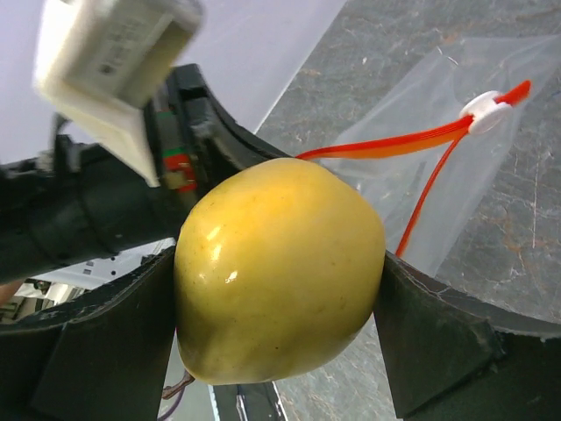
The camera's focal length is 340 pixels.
Report the depth value at the yellow fruit at (280, 263).

0.103 m

Which one is more in the foreground, the spot at pixel (183, 150) or the spot at pixel (481, 317)?

the spot at pixel (481, 317)

distance from camera to the spot at pixel (148, 93)?

0.112 m

